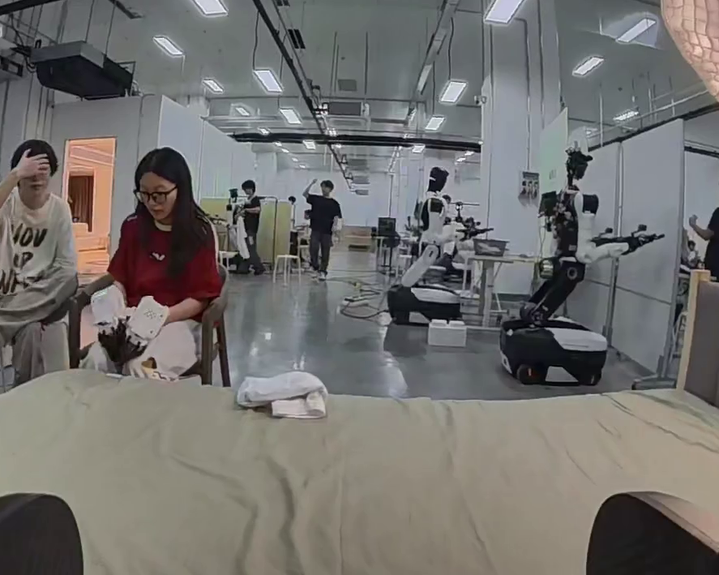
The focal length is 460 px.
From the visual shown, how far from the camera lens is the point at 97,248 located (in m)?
7.039

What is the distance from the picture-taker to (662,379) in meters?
2.639

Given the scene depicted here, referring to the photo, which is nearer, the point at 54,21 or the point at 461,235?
the point at 461,235

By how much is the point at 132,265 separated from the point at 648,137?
342.6 centimetres

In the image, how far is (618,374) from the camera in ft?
9.668

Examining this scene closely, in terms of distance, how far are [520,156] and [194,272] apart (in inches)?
217.21

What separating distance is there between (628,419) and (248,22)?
7.747 meters

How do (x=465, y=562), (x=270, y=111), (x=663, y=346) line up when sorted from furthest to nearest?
1. (x=270, y=111)
2. (x=663, y=346)
3. (x=465, y=562)

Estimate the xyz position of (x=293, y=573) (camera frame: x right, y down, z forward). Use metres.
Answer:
(-0.083, 0.380, 0.531)

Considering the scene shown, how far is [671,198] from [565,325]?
1.150 metres

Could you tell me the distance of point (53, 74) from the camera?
5.550 metres

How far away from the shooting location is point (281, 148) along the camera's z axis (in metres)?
7.552

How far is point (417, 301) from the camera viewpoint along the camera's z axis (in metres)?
4.303

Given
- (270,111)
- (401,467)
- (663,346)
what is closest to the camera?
(401,467)

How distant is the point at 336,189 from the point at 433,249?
3.459 meters

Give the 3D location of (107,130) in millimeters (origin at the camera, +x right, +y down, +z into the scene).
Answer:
(-4132, -2565, 6533)

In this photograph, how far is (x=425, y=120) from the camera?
24.647ft

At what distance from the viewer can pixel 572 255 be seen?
280.2 cm

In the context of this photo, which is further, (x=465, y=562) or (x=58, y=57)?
(x=58, y=57)

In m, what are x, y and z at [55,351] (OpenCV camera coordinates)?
(-1.196, 0.264, 1.550)

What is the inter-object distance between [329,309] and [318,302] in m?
0.315

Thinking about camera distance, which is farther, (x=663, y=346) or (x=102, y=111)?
(x=102, y=111)

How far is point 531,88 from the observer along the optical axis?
5.899 metres
